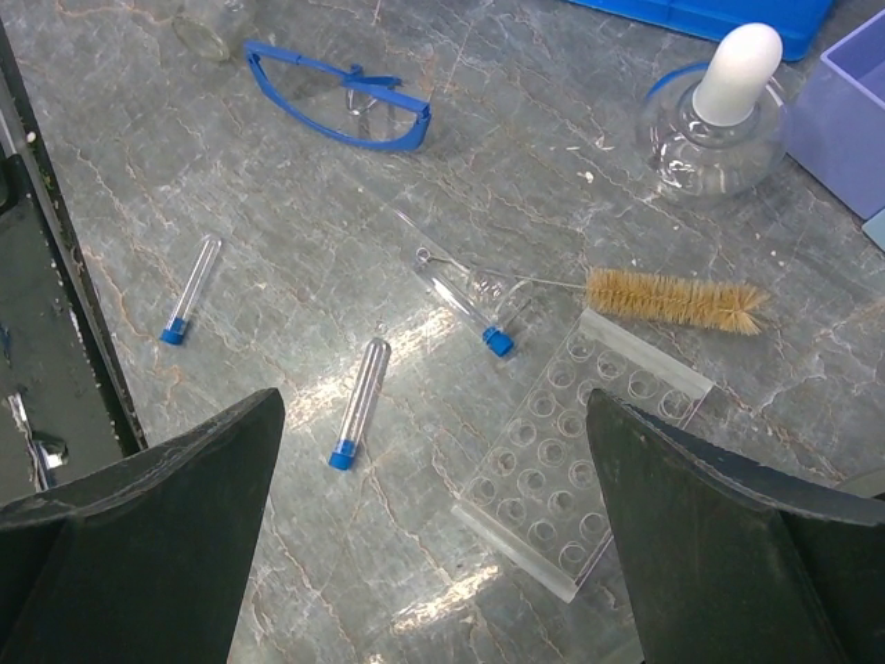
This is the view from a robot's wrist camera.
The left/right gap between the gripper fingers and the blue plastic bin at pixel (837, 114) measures 20.4 centimeters right.
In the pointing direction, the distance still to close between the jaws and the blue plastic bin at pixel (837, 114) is 17.7 centimeters.
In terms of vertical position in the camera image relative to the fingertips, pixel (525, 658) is further down.
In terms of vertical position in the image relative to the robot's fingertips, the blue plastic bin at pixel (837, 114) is further up.
